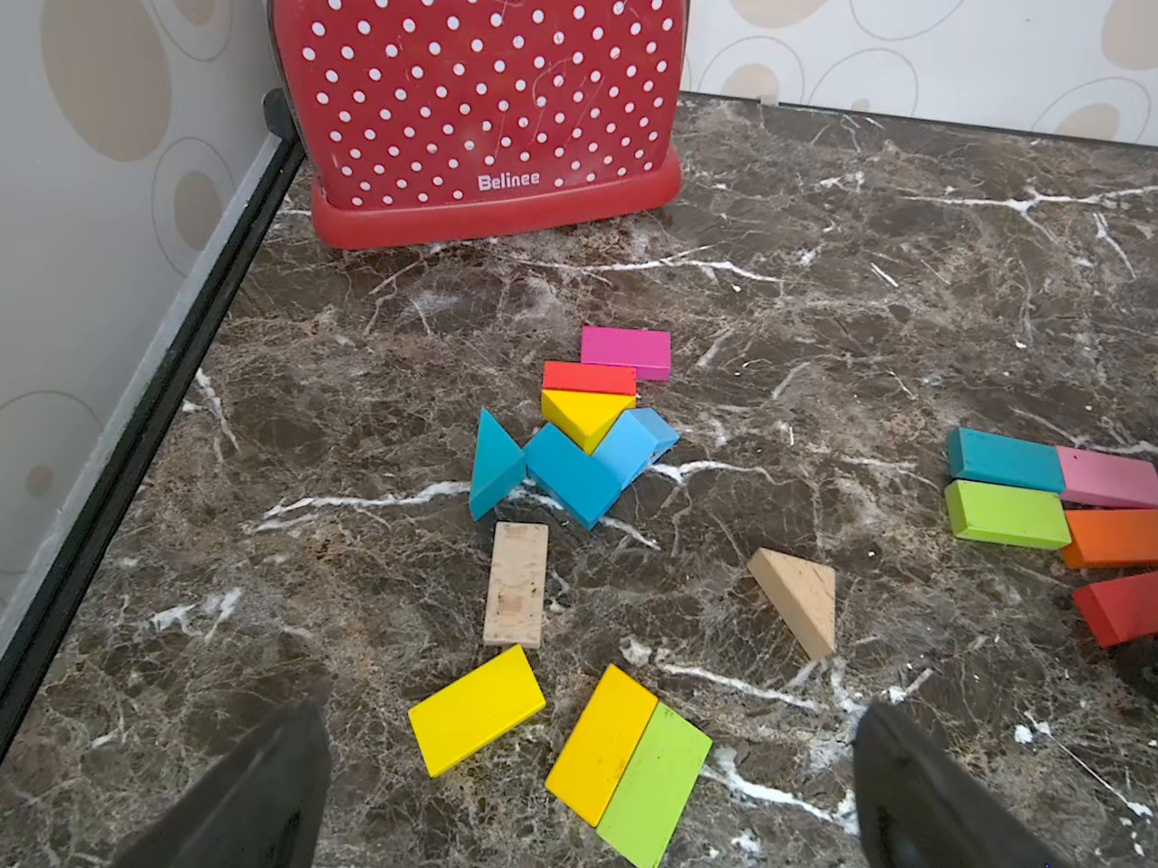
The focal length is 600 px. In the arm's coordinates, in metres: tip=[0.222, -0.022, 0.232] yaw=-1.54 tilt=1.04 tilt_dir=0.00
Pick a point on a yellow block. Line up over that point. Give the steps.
Yellow block: at (460, 720)
Spot straight below the gripper: (555, 783)
Gap right in the picture ≈ -0.046 m
Gap up in the picture ≈ 0.024 m
Picture right, in the arm's axes = (cos(yaw), sin(yaw)) = (cos(-1.54), sin(-1.54)) = (0.031, -1.000)
Picture up, in the arm's axes = (-sin(yaw), cos(yaw)) = (1.000, 0.031)
Move = gap right * picture right + gap up * picture up = -0.046 * (0.031, -1.000) + 0.024 * (1.000, 0.031) = (0.023, 0.047) m
New position = tip + move = (0.222, -0.022) + (0.023, 0.047) = (0.245, 0.025) m
Distance to move = sqrt(0.023^2 + 0.047^2) = 0.052 m
Lined up before the move (within 0.02 m)? 0.052 >= 0.02, so no
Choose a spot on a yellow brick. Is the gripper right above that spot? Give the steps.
Yellow brick: at (586, 414)
Spot straight below the gripper: (555, 783)
Gap right in the picture ≈ 0.013 m
Gap up in the picture ≈ 0.176 m
Picture right, in the arm's axes = (cos(yaw), sin(yaw)) = (cos(-1.54), sin(-1.54)) = (0.031, -1.000)
Picture up, in the arm's axes = (-sin(yaw), cos(yaw)) = (1.000, 0.031)
Move = gap right * picture right + gap up * picture up = 0.013 * (0.031, -1.000) + 0.176 * (1.000, 0.031) = (0.176, -0.008) m
New position = tip + move = (0.222, -0.022) + (0.176, -0.008) = (0.398, -0.030) m
Distance to move = sqrt(0.176^2 + (-0.008)^2) = 0.176 m
Lined up (within 0.02 m)? 0.176 >= 0.02, so no
